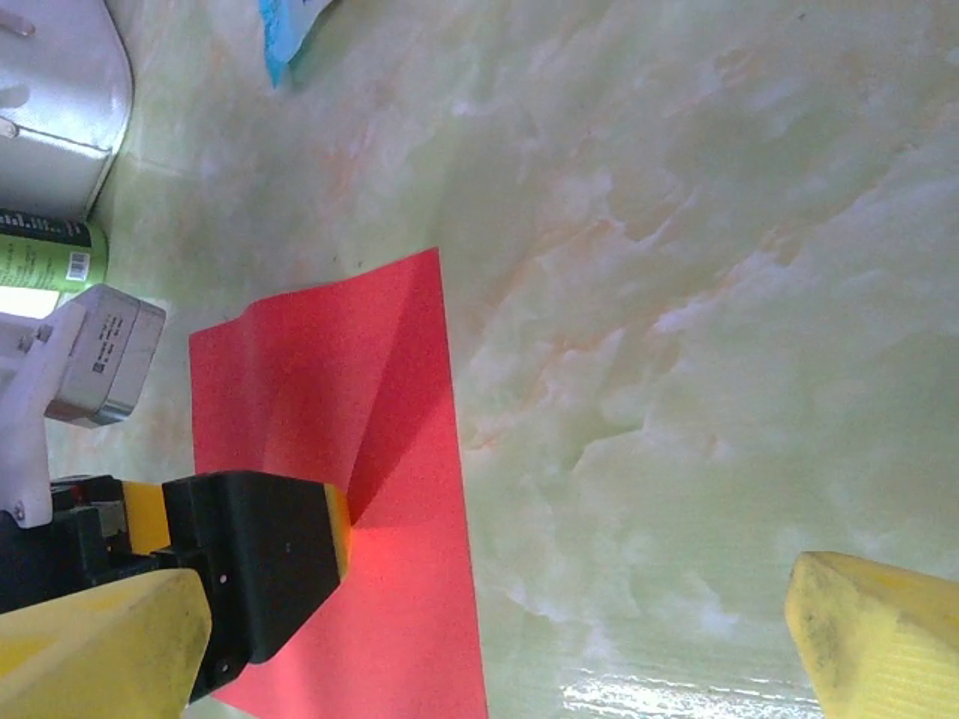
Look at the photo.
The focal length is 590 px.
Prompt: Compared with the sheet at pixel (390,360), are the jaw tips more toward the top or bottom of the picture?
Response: bottom

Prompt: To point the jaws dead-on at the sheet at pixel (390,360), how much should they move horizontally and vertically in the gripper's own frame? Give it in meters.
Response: left: 0.038 meters, down: 0.024 meters

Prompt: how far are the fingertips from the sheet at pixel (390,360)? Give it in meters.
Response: 0.145 meters

